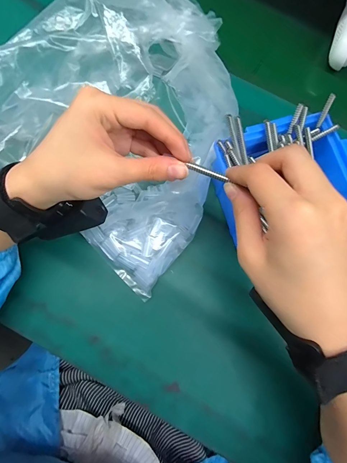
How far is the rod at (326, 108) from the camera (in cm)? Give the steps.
Opposite edges: (333, 93), (316, 128)
True size: about 3.8 cm
Size in pixels = sqrt((333 - 316)^2 + (128 - 93)^2) = 39 px
Focal length: about 270 px
Distance from the camera = focal length * true size / size in pixels = 270 * 3.8 / 39 = 26.3 cm
